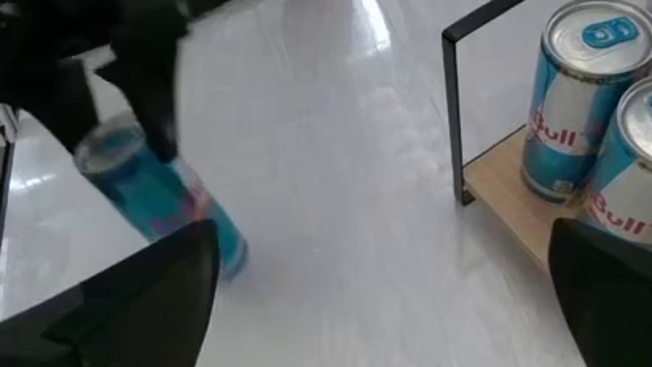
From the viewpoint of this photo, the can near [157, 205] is 13 inches away.
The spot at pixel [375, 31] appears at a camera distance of 21 inches.
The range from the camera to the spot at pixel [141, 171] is 12 inches.
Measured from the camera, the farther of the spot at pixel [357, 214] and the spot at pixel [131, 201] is the spot at pixel [357, 214].
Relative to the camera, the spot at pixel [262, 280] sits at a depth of 16 inches.
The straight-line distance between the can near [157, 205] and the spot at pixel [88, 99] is 3 inches.
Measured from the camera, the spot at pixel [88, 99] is 13 inches away.
